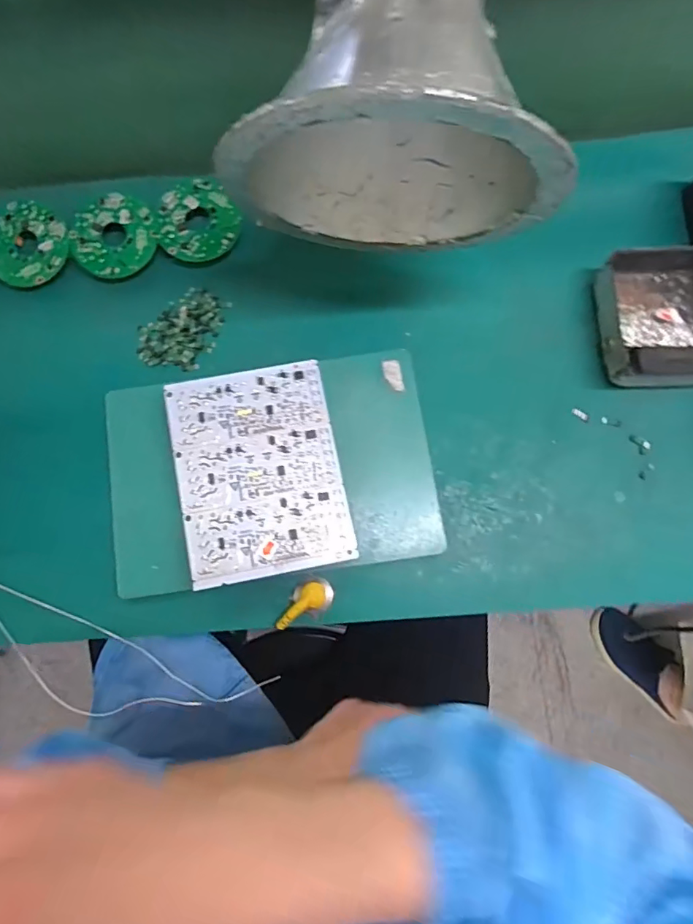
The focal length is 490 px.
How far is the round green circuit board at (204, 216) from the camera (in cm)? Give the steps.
Edges: (198, 178), (198, 265)
True size ≈ 6.5 cm
Apparent size = 265 - 178 = 87 px
Depth = focal length * true size / apparent size = 490 * 6.5 / 87 = 36.6 cm
